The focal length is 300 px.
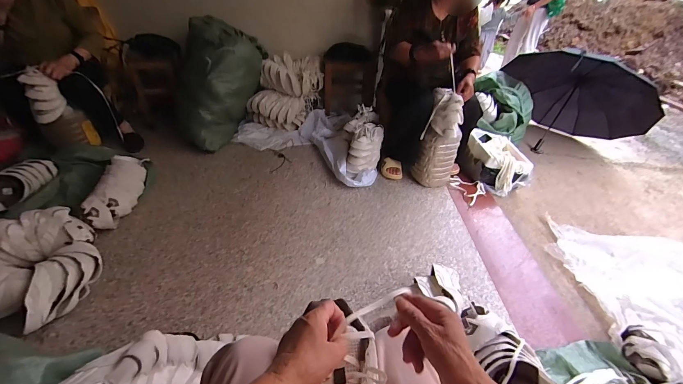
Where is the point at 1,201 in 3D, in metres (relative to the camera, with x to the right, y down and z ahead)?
(-1.263, 0.034, 1.123)

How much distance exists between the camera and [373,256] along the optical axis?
1131 millimetres

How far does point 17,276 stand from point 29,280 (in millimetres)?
27

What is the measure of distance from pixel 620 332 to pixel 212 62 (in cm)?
195.8

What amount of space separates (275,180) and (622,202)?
203.5 centimetres

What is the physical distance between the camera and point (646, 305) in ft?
3.60

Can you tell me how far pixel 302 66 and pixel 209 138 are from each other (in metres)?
0.76

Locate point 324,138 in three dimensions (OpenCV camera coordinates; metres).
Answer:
(-0.101, -0.312, 1.759)

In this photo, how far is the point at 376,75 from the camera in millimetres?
2023

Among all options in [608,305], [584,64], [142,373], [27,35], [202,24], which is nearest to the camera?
[142,373]

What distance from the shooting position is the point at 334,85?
2.09 metres

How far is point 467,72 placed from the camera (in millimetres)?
1394

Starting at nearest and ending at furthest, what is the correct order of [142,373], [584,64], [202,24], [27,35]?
[142,373] → [27,35] → [202,24] → [584,64]

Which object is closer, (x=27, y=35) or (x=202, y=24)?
(x=27, y=35)

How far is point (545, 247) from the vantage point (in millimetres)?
1279

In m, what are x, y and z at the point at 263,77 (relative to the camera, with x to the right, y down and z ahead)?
(-0.449, -0.665, 1.746)

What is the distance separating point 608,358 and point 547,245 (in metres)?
0.48

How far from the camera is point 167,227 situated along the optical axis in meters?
1.16

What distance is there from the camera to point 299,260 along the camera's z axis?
110.1cm

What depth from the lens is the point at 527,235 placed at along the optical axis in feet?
4.44

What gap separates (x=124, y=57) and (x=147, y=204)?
0.97m

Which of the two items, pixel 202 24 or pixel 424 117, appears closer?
pixel 424 117

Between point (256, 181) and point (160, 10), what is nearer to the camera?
point (256, 181)
